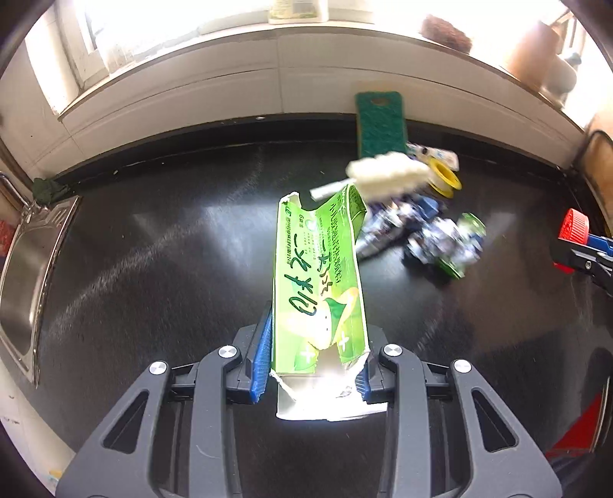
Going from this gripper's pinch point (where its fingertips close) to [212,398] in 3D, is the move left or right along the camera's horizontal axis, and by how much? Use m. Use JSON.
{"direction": "left", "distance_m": 0.028}

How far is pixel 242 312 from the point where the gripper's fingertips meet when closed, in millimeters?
102

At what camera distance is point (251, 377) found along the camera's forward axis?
2.73 inches

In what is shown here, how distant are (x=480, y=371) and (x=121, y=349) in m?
0.385

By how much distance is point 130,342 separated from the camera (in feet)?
0.614

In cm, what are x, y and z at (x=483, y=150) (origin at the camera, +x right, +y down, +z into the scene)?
(31.0, -17.4, 30.3)

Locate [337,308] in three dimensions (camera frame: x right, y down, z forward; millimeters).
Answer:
(13, 26, 100)

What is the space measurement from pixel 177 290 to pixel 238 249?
3.19 inches

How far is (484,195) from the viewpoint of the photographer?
277 mm

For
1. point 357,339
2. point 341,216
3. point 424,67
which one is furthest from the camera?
point 424,67

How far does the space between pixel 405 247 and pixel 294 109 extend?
23.9 centimetres

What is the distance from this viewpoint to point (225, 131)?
30.2 centimetres

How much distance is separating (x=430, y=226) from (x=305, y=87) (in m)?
0.235

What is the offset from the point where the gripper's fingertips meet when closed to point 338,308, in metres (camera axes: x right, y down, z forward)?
(0.014, -0.009, -0.030)

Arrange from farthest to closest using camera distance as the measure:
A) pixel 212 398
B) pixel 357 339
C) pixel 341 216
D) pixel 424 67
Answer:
1. pixel 424 67
2. pixel 341 216
3. pixel 357 339
4. pixel 212 398

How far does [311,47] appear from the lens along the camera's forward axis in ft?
0.684

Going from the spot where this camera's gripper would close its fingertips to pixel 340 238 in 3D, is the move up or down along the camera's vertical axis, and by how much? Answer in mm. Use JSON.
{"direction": "up", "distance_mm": 40}

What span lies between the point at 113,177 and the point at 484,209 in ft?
2.059

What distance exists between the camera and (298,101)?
280 mm

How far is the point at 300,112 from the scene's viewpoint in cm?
29.7

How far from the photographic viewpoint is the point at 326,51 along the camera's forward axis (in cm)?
21.3

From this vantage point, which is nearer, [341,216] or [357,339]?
[357,339]

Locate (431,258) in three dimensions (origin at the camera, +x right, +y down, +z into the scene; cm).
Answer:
(12.2, 1.0, 21.1)

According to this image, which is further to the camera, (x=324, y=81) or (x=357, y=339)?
(x=324, y=81)

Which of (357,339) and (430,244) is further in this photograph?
(430,244)

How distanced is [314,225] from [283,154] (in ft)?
0.710

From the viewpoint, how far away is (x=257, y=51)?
21.1 centimetres
